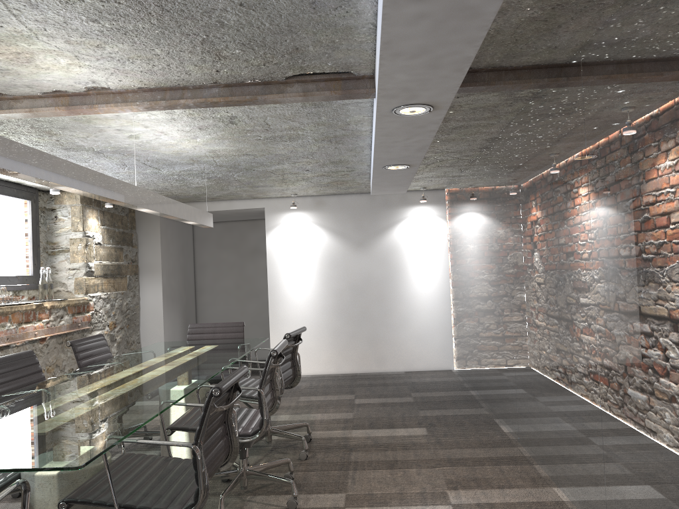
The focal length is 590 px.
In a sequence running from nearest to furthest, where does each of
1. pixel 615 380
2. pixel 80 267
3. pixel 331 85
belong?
pixel 615 380
pixel 331 85
pixel 80 267

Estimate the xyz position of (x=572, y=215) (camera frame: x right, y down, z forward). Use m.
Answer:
(1.10, -0.19, 2.77)

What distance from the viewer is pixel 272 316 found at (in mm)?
7072

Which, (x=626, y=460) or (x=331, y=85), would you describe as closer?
(x=626, y=460)

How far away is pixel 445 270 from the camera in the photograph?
22.9 feet

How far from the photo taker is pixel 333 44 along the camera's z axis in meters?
2.41

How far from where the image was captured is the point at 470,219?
5.44m

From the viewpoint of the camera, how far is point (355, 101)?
3239 mm

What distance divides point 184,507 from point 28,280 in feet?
13.8

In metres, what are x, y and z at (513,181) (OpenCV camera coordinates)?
(1.13, -0.47, 3.83)

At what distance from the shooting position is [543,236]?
3241 millimetres

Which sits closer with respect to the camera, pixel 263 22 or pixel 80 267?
pixel 263 22

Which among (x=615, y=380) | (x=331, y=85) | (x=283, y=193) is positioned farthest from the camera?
(x=283, y=193)

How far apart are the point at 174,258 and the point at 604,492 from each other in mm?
6143

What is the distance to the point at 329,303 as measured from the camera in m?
7.04

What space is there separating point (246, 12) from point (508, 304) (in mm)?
2803

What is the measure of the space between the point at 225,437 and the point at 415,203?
4.96 metres

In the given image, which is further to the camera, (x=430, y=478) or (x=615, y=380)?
(x=430, y=478)

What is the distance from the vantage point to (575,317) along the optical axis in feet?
9.18

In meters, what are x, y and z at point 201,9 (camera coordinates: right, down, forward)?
(-0.48, -0.85, 2.04)

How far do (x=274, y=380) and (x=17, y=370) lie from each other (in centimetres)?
143

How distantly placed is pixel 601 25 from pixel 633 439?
1.62m

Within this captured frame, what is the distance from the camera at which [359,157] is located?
15.8 ft
